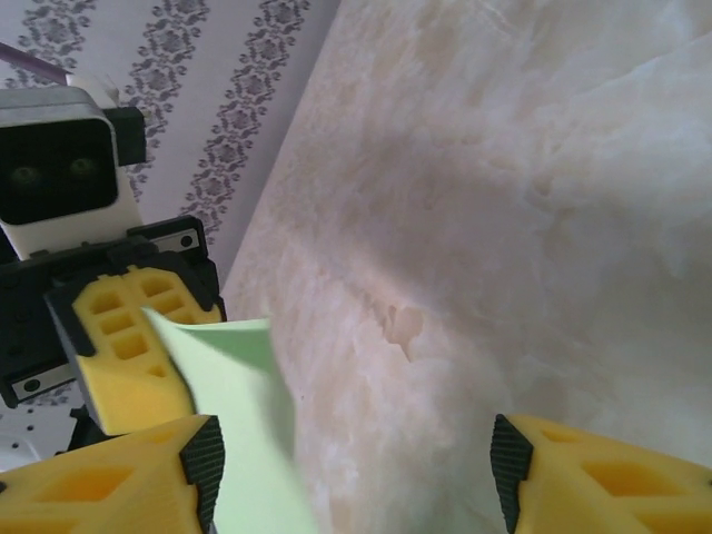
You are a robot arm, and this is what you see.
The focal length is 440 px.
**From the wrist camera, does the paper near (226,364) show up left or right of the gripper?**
Left

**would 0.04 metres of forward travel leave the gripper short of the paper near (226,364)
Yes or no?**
No

